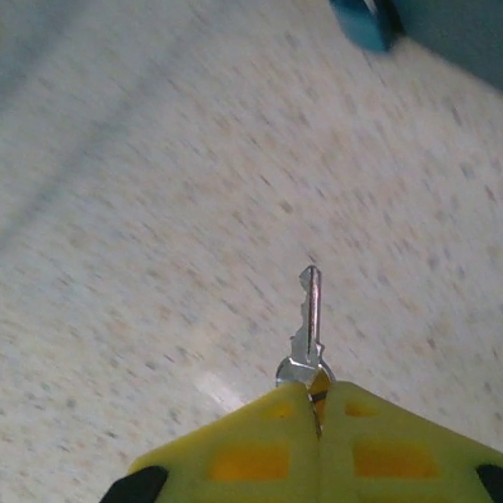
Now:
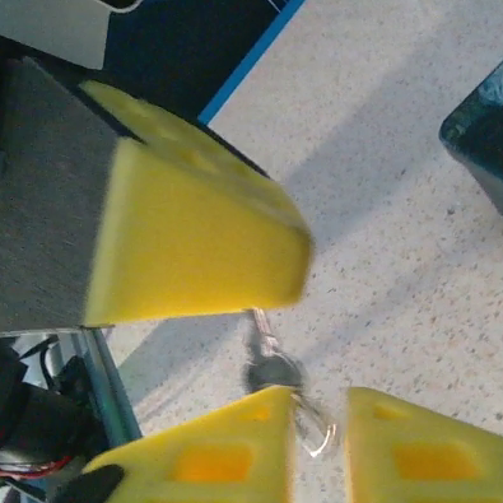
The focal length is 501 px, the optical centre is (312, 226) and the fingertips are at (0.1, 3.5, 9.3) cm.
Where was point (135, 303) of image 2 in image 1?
out of view
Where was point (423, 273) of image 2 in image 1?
[179, 49]
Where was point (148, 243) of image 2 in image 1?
out of view
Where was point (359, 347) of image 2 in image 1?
[115, 160]
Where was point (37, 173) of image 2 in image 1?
out of view
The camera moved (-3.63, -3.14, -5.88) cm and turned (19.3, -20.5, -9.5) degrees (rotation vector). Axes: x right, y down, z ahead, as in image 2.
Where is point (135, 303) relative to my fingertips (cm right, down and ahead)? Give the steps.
Match in image 1: out of view, so can't triangulate
Depth ≈ 8.8 cm
Right of the camera = (x - centre x) · depth / focal length = (135 - 312) · 8.8 / 501 = -3.1 cm
Down from the camera = (y - centre y) · depth / focal length = (303 - 226) · 8.8 / 501 = 1.4 cm
From the fingertips = (right, down, depth) - fingertips = (-3.1, 1.4, 8.8) - (0.1, 3.5, 9.3) = (-3.2, -2.1, -0.5) cm
If I closed now, would that point be between the fingertips? no
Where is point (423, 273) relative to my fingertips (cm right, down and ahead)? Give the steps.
Match in image 1: (179, 49)
Lens distortion: small
Without the rotation = (179, 49) rotated by (-19.3, 20.5, 9.5) degrees = (380, 224)
Disparity in y = 224 - 273 = -49 px
Pixels from centre = 224 - 226 = -2 px
Depth = (focal length · move down - pixels from centre · move ahead) / disparity = (501 · (-3.14) - (-2) · (-5.88)) / (-49) = (-1573.14 - 11.76) / (-49) = -1584.9 / (-49) = 32.3 cm
Right of the camera = (x - centre x) · depth / focal length = (423 - 312) · 32.3 / 501 = 7.2 cm
Down from the camera = (y - centre y) · depth / focal length = (273 - 226) · 32.3 / 501 = 3.0 cm
From the fingertips = (right, down, depth) - fingertips = (7.2, 3.0, 32.3) - (0.1, 3.5, 9.3) = (7.1, -0.5, 23.0) cm
If I closed now, would that point be between the fingertips? no
